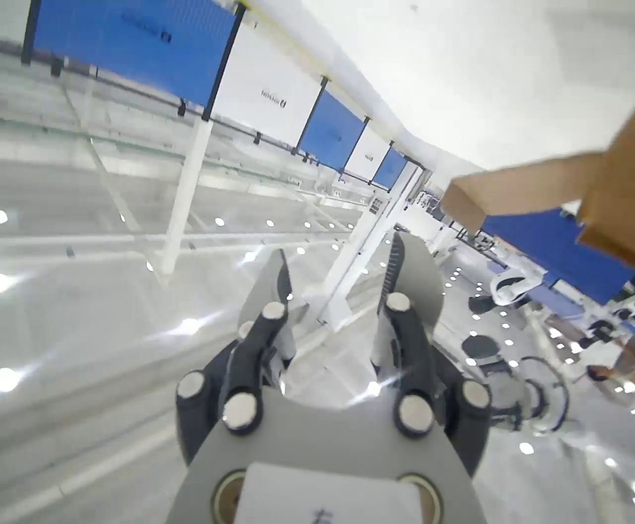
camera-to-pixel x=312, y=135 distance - 390 centimeters
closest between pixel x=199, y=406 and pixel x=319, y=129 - pixel x=199, y=406
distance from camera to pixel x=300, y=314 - 586 centimeters
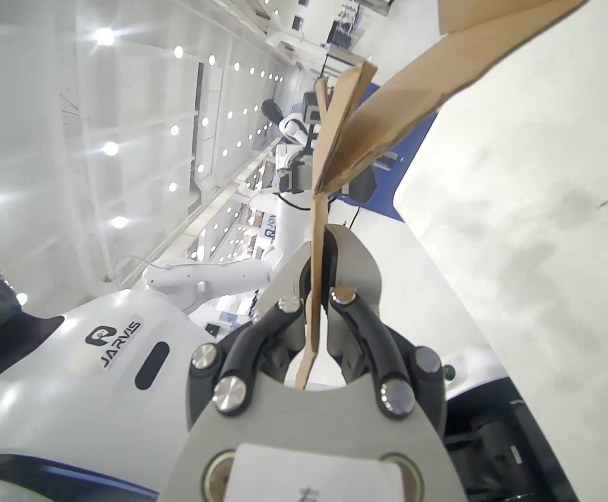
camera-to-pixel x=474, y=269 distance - 36 centimeters
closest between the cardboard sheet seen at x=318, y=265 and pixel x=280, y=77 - the cardboard sheet seen at x=318, y=265
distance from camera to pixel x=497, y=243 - 33 centimeters
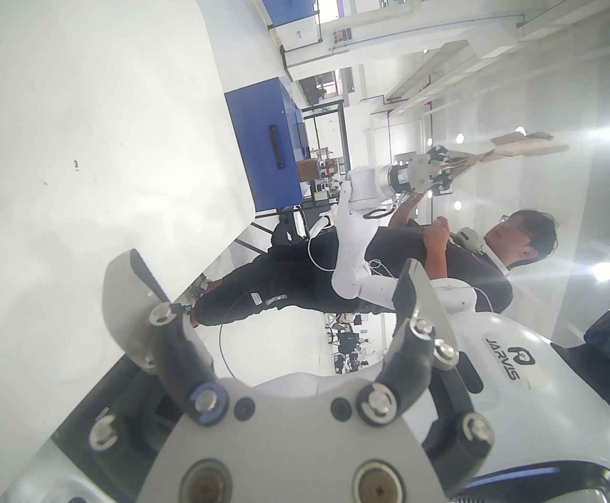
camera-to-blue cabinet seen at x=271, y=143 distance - 75 centimeters
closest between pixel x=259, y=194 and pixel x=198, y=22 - pixel x=198, y=22
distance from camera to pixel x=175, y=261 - 36 centimeters
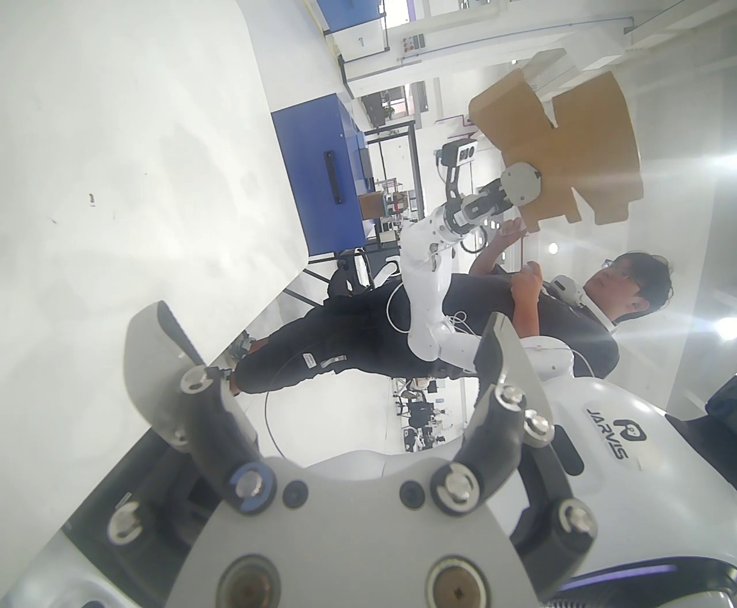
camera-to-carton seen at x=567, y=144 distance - 33 centimeters
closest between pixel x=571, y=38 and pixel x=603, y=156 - pixel x=603, y=156
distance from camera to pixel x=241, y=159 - 49 centimeters
